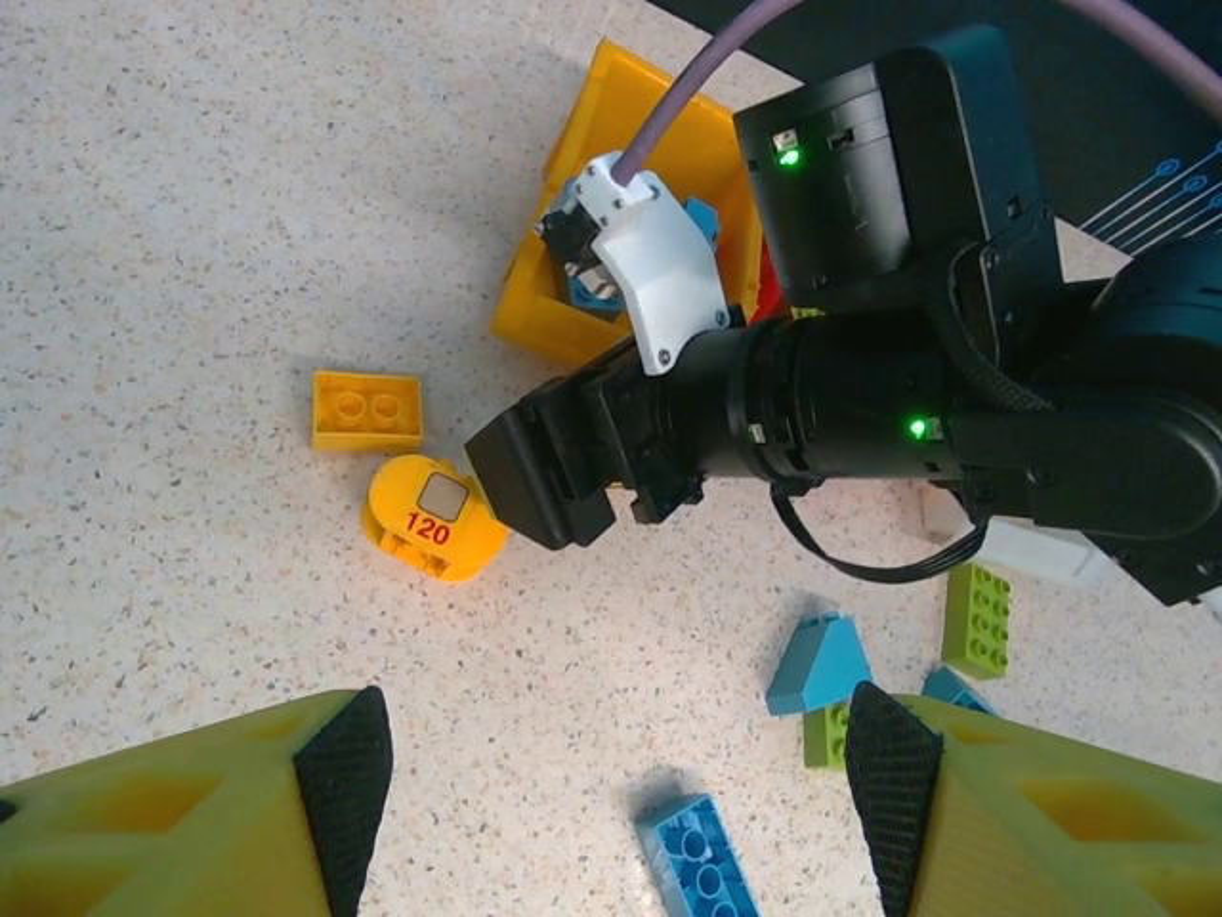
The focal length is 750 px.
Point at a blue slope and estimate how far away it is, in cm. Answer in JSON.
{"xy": [821, 661], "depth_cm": 37.7}
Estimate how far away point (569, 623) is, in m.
0.36
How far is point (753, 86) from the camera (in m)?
0.59
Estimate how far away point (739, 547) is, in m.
0.42
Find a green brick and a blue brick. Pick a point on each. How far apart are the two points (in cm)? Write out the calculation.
Green brick: at (978, 616), depth ≈ 44.6 cm
Blue brick: at (697, 862), depth ≈ 32.5 cm
Gap across the image ≈ 20.1 cm
Depth gap = 44.6 − 32.5 = 12.1 cm
Total distance = √(gap across the image² + depth gap²) = √(20.1² + 12.1²) = 23.5 cm
